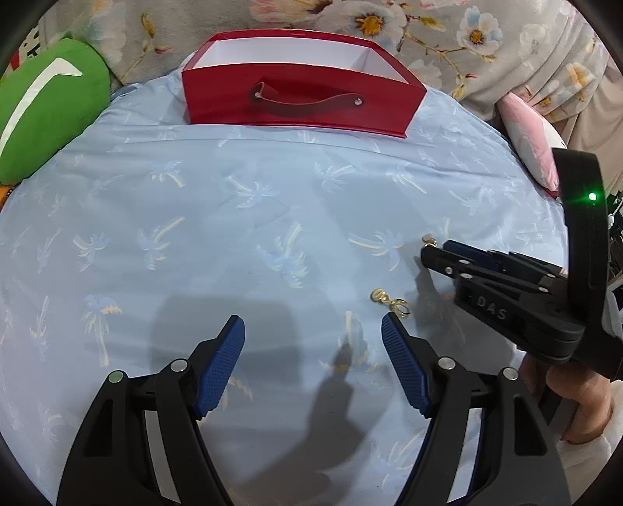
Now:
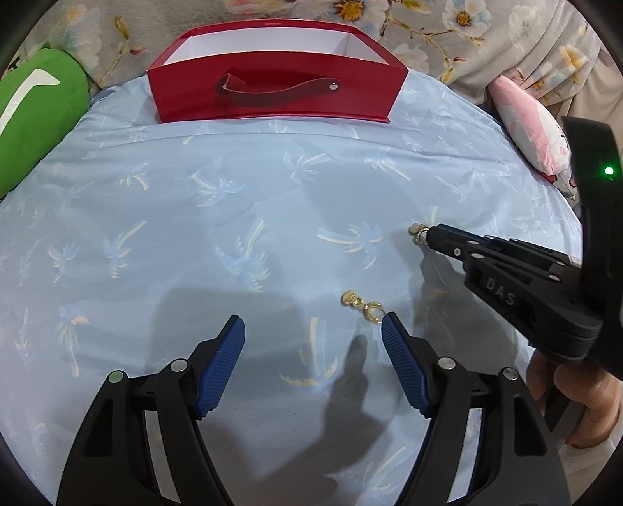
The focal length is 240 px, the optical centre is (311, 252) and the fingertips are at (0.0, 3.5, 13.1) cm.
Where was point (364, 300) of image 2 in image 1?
[390, 297]
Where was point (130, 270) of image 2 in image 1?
[168, 263]
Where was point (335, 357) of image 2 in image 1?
[367, 346]
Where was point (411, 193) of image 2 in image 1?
[427, 205]
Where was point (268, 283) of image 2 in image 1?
[307, 279]
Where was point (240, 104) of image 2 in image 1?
[270, 112]
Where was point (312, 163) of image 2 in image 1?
[339, 173]
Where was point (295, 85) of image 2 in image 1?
[325, 98]
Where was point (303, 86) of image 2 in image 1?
[332, 100]
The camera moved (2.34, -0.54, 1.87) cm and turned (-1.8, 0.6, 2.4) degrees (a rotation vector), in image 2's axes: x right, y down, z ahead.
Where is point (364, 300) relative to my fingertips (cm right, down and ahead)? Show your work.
In image 1: (390, 297)
Lens distortion: too large to triangulate
Depth by eye: about 15.3 cm
Right of the camera = (x - centre x) * depth / focal length = (364 - 311) * 15.3 / 240 = 3.4 cm
Down from the camera = (y - centre y) * depth / focal length = (300 - 252) * 15.3 / 240 = 3.1 cm
Offset = (right, down, depth) - fingertips = (3.4, 3.1, 15.3) - (0.0, 3.5, 13.1) = (3.4, -0.4, 2.2) cm
Between the fingers? no
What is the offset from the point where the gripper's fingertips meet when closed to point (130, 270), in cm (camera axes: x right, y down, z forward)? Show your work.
In image 1: (168, 263)
Lens distortion: too large to triangulate
Depth by eye: about 13.9 cm
Right of the camera: about -13.2 cm
Down from the camera: about 1.3 cm
Offset = (right, down, depth) - fingertips = (-13.2, 1.3, 13.9) - (0.0, 3.5, 13.1) = (-13.2, -2.2, 0.8) cm
Between the fingers? no
